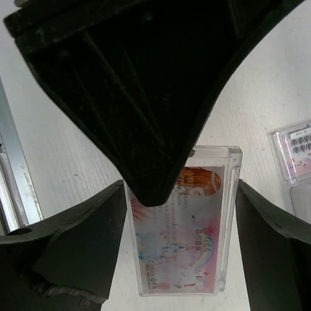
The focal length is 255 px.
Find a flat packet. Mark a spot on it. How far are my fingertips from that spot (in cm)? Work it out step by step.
Where the fingertips would meet: pixel (182, 187), depth ≈ 14.9 cm
Flat packet: pixel (186, 240), depth ≈ 15.1 cm
Forward = object depth − fingertip depth = 15.1 − 14.9 = 0.2 cm
Right of the fingertips ≈ 0.2 cm
Down from the fingertips ≈ 3.1 cm
Straight-line distance = √(forward² + right² + down²) = √(0.2² + 0.2² + 3.1²) = 3.1 cm
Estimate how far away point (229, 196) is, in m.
0.139
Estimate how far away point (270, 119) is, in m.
0.285
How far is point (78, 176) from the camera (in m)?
0.253
